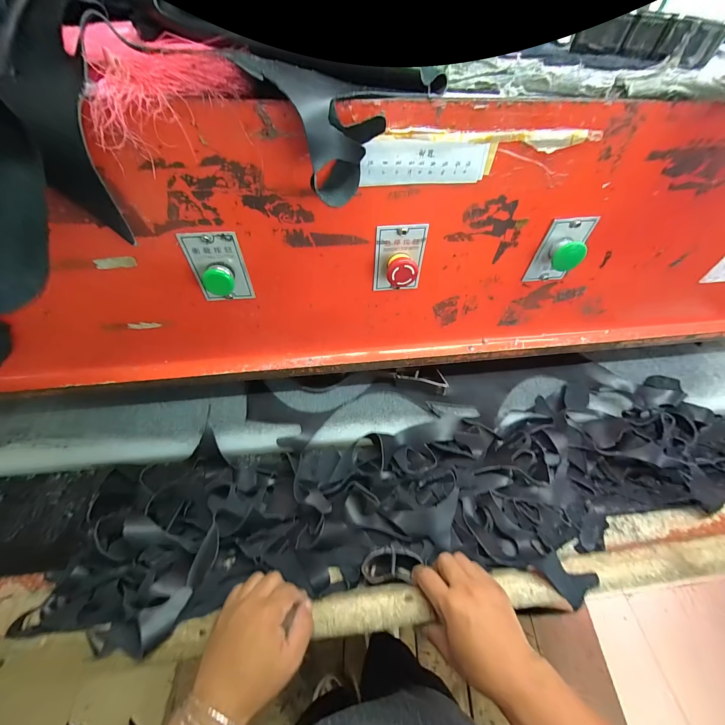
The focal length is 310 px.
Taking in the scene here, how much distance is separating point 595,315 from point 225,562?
66.4cm

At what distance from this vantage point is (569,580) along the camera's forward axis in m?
0.37

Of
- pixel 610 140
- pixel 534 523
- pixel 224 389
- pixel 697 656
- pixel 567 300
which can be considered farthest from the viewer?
pixel 697 656

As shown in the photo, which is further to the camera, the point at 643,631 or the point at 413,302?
the point at 643,631

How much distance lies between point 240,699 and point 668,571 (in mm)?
492

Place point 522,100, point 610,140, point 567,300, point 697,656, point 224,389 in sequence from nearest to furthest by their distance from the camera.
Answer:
point 522,100 < point 610,140 < point 567,300 < point 224,389 < point 697,656

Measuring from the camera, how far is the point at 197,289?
1.283 ft

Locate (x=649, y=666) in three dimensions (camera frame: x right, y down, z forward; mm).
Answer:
(1010, 1071, 1091)

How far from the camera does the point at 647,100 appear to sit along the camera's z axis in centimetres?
28.2

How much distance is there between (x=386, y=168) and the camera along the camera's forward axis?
30.0cm

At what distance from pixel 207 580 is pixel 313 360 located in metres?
0.31

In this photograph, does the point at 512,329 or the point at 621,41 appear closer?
the point at 621,41

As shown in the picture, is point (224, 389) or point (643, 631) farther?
point (643, 631)

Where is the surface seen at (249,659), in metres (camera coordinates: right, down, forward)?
(-0.101, 0.267, 0.278)

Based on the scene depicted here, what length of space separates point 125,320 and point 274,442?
268 mm

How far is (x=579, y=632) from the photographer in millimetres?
1033

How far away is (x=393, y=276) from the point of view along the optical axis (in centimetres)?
37.3

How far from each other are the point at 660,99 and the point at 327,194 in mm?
315

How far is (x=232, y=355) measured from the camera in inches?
19.18

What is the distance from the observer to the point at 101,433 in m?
0.49

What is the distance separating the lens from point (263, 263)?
14.57 inches

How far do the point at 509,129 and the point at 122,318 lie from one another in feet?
1.64

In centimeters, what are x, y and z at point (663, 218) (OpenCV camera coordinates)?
(37.2, -17.8, 38.3)
